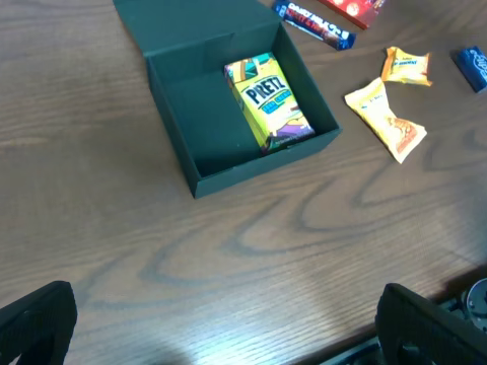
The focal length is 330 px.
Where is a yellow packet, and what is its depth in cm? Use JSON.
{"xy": [400, 133], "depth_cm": 49.7}
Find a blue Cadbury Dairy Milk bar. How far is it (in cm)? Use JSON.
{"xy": [298, 16], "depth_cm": 53.5}
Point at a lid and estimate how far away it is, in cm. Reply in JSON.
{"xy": [167, 23], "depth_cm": 45.3}
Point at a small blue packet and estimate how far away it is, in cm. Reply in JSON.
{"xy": [477, 69], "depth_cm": 54.8}
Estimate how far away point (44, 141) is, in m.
0.449
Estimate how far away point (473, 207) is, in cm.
49.7
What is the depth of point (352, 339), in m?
0.421
